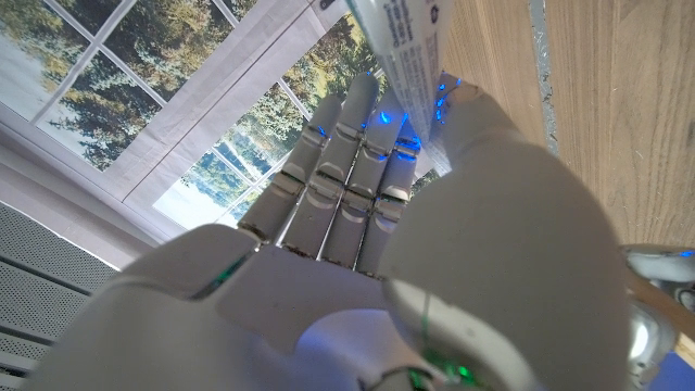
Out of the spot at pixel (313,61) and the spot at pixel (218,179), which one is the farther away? The spot at pixel (218,179)
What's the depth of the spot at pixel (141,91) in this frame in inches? 17.5 inches
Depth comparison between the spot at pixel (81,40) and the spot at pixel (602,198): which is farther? The spot at pixel (81,40)
